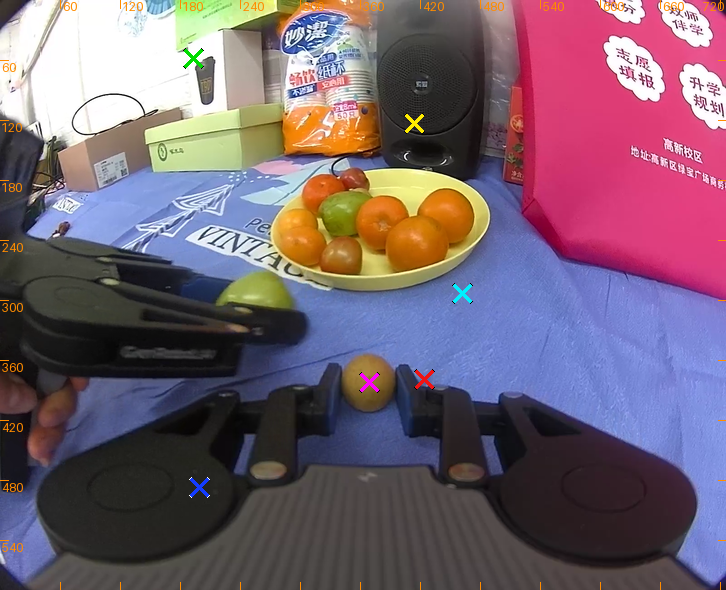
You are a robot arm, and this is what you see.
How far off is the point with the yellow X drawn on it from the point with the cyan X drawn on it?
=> 0.239 m
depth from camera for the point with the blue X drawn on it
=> 0.047 m
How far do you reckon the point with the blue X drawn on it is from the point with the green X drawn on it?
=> 0.646 m
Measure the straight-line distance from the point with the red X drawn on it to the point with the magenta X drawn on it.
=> 0.052 m
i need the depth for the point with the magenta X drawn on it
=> 0.123 m
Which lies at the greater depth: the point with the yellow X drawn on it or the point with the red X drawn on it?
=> the point with the yellow X drawn on it
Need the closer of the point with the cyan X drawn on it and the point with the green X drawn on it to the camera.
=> the point with the cyan X drawn on it
